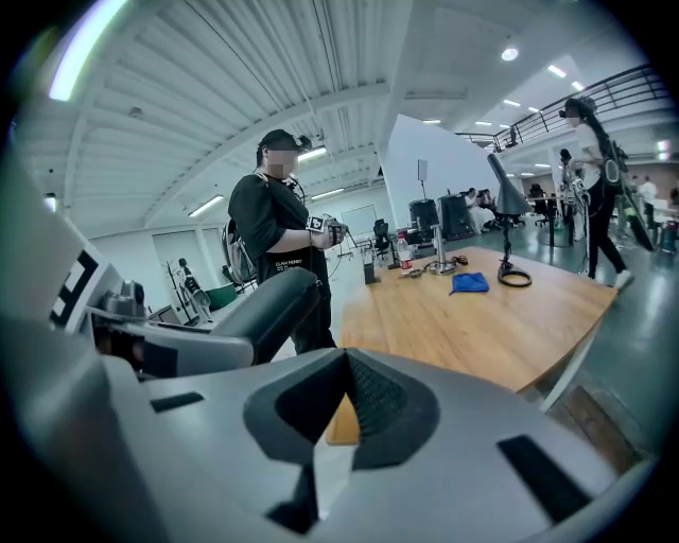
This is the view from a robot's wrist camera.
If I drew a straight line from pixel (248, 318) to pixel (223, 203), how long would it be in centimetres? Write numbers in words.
five hundred ten centimetres
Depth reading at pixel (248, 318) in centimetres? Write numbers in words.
thirteen centimetres
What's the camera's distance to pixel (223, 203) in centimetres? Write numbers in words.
three hundred sixty-four centimetres
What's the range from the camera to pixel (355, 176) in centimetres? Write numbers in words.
four hundred fifty-one centimetres
